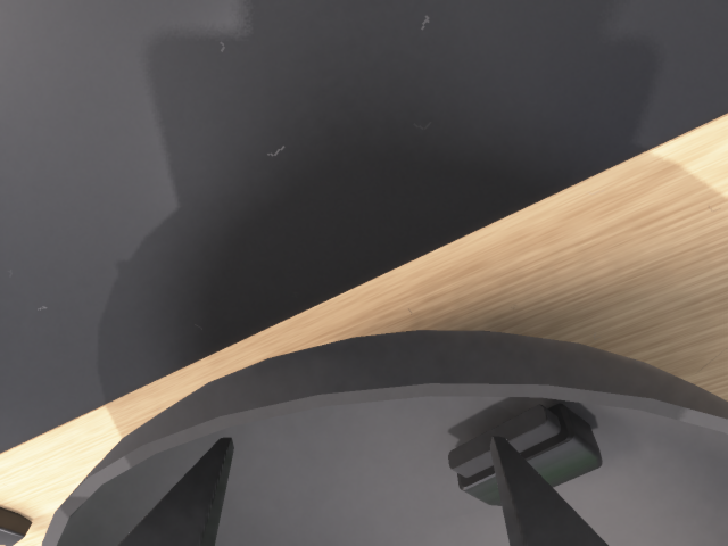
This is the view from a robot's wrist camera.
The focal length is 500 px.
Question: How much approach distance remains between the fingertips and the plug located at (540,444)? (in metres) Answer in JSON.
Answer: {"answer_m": 0.007}

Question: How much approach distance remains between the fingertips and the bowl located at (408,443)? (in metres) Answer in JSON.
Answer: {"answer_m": 0.020}

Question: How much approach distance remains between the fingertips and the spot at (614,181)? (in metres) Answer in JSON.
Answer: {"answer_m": 0.020}

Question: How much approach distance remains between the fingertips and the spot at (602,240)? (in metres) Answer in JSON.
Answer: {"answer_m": 0.021}

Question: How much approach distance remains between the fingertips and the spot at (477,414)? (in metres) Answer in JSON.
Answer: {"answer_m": 0.019}

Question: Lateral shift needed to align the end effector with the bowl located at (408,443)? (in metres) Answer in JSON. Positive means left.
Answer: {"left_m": -0.015}

